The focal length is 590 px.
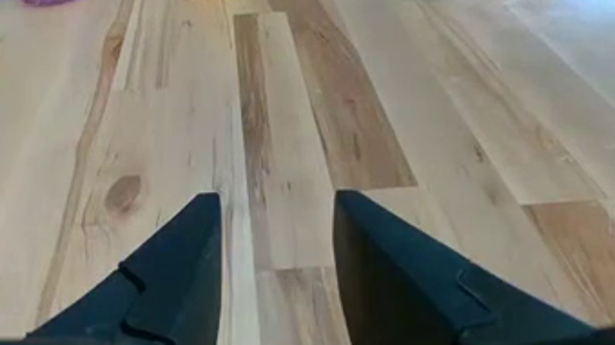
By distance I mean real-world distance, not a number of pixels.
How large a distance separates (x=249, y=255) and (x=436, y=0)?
32.4 cm

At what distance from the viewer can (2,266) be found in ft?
0.87

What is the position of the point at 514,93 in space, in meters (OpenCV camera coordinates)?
(0.129, -0.051, 0.391)

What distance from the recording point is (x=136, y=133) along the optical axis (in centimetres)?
34.9

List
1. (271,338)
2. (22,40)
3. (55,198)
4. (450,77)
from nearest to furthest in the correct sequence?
(271,338) → (55,198) → (450,77) → (22,40)

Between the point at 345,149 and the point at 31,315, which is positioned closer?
the point at 31,315

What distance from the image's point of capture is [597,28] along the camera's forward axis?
0.46m

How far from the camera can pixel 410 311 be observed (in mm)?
76

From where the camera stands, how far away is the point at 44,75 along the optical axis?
404 millimetres

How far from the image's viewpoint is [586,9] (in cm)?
49.1

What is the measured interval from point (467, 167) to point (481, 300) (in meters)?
0.27

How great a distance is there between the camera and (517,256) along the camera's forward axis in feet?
0.92

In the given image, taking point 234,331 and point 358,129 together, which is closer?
point 234,331

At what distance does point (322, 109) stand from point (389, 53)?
91 millimetres

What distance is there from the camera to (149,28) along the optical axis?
1.526ft

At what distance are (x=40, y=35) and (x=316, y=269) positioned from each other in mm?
328

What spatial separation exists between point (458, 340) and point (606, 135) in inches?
12.99

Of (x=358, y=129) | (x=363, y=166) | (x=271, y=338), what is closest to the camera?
(x=271, y=338)

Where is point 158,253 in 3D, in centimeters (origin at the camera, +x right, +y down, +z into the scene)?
(-2.0, 1.1, 7.8)

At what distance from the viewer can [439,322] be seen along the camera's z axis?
0.225ft

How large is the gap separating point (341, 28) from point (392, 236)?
0.40m

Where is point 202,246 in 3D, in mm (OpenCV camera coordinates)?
(-15, 10, 81)

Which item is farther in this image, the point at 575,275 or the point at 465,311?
the point at 575,275
